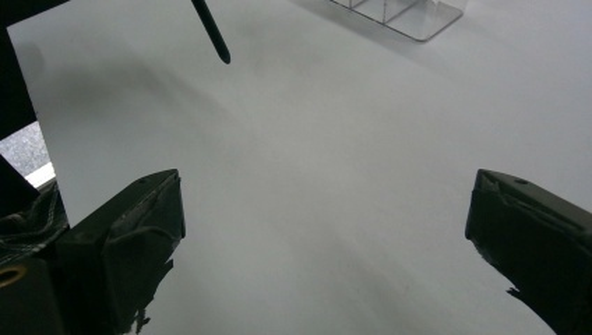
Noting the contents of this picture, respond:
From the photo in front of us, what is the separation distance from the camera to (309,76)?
0.25 meters

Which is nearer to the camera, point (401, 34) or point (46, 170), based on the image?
point (401, 34)

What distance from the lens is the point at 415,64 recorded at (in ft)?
0.79

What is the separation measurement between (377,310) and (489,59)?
0.679ft

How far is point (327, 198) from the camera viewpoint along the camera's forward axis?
190mm

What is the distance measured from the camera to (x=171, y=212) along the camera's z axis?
8.4cm

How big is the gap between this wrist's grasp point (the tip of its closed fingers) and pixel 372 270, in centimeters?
7.8

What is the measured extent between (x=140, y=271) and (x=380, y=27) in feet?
0.91

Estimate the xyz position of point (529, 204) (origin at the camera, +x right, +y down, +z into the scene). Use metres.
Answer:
(0.055, 0.009, 0.071)

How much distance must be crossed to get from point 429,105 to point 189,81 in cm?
20.2

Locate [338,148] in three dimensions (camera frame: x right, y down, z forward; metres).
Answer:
(0.030, -0.013, 0.209)

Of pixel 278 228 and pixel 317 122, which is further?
pixel 317 122

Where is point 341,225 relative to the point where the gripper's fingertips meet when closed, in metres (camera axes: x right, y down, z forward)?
(0.018, 0.028, 0.067)

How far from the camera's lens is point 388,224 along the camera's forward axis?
0.18 metres

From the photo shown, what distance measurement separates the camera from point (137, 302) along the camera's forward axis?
68 millimetres

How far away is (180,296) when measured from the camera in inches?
6.72

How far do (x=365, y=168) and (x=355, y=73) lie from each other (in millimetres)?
92

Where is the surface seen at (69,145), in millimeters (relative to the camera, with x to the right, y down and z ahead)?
(-188, -18, 250)

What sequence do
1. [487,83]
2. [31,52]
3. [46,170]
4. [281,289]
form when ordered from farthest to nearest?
[46,170] > [31,52] > [487,83] > [281,289]

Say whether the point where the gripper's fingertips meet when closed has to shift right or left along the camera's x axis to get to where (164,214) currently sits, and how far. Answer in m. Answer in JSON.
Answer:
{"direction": "left", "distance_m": 0.043}

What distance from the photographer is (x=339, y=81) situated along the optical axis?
244 mm

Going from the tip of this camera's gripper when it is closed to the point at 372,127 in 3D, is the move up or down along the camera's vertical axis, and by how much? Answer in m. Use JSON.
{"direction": "up", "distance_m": 0.034}

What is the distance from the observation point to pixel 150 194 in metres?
0.08

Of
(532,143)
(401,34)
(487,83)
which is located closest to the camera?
(532,143)

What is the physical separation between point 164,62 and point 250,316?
0.25 meters

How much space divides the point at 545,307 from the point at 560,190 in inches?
5.50

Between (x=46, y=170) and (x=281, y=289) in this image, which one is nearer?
(x=281, y=289)
